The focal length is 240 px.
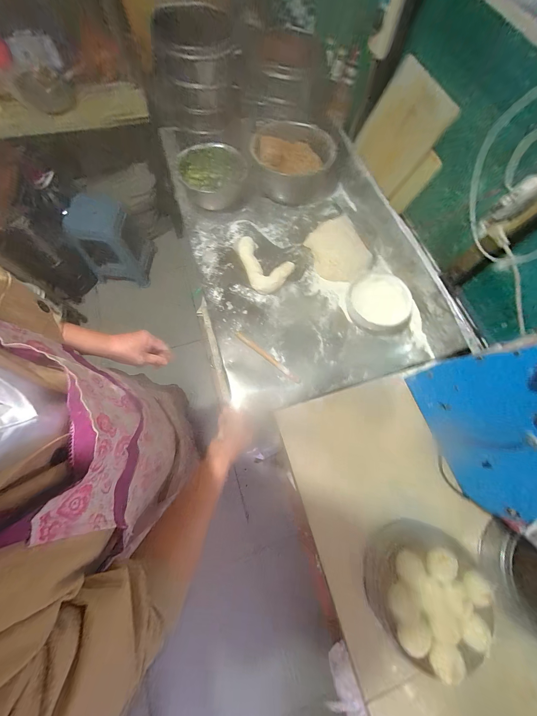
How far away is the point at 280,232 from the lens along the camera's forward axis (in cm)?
85.3

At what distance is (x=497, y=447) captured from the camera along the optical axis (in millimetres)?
487

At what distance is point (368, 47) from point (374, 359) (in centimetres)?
98.2

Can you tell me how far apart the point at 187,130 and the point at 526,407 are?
118.9 centimetres

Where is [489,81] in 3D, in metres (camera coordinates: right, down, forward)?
(0.537, -0.671, 0.592)

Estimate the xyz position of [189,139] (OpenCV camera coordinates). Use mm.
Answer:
(-277, -765, 853)

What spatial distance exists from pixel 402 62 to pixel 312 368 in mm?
895

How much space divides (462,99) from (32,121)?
171.4 cm

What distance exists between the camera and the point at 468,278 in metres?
0.699

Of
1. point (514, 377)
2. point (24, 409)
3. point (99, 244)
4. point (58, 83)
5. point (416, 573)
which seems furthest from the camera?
point (99, 244)

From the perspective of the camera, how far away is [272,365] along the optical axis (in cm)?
68.4

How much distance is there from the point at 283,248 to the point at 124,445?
2.545 feet

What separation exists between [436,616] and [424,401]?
43.7 cm

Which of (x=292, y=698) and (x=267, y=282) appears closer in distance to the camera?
(x=267, y=282)

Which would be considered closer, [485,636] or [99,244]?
[485,636]

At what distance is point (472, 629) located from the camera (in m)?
0.463

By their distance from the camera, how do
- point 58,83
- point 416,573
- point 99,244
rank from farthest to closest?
point 99,244 > point 58,83 > point 416,573

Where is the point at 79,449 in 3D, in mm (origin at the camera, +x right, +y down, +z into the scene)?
(-164, 80, 212)

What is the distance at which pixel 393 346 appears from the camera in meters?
0.753

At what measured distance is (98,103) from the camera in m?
1.137

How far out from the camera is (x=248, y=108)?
0.892 metres

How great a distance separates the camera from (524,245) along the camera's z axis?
54.2 centimetres

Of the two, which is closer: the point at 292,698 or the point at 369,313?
the point at 369,313
